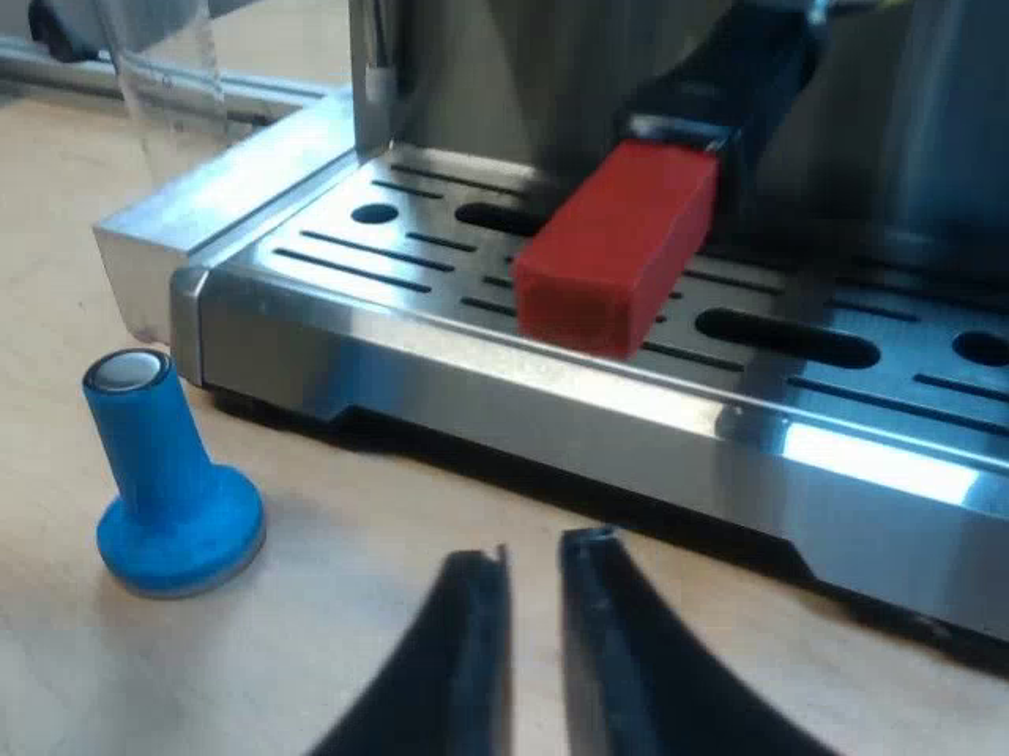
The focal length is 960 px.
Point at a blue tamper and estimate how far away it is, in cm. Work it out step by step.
Pixel: (183, 526)
Edges: (165, 354), (187, 594)
Apparent size = √((187 − 165)² + (594 − 354)²) = 241 px
Physical size ≈ 7.4 cm
Depth = focal length × physical size / apparent size = 960 × 7.4 / 241 = 29.5 cm
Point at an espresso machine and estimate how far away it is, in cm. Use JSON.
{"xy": [811, 394], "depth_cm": 27.5}
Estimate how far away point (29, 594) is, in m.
0.300
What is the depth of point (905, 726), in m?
0.252
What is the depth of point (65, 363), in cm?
40.1
